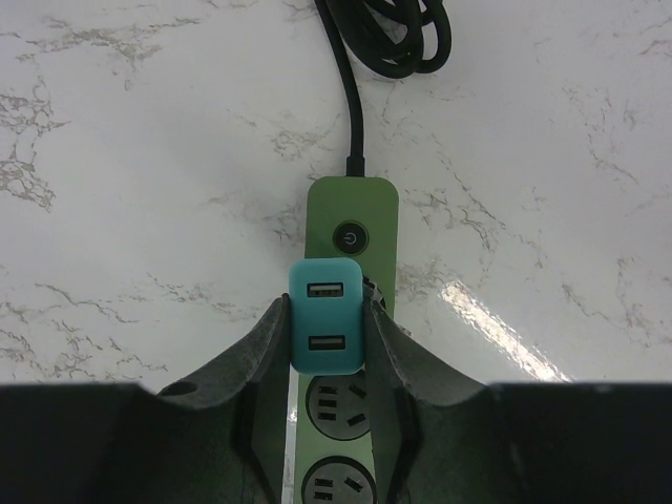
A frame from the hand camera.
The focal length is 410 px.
Question: how much further back is the teal plug at (327, 289) compared to the point at (605, 401)
Answer in millimetres. Roughly is fine. Answer in a sentence.
Answer: Measured from the camera, the teal plug at (327, 289) sits behind the point at (605, 401) by 108 mm.

Question: Find the real distance, not the image one, between the point at (605, 401) and the teal plug at (327, 289). Answer in millimetres. Roughly is fine. Answer in a sentence.
Answer: Measured in 3D, the distance from the point at (605, 401) to the teal plug at (327, 289) is 111 mm.

Question: Has the green power strip at (353, 204) got more than 440 mm of space between it and the camera?
Answer: No.

Question: Length of the straight line joining the green power strip at (353, 204) and the point at (421, 165), in millimetres? Roughly is fine. Answer in a sentence.
Answer: A string stretched from the green power strip at (353, 204) to the point at (421, 165) would measure 53 mm.

Question: Tell me if the point at (421, 165) is beyond 400 mm from the camera.
Answer: No.

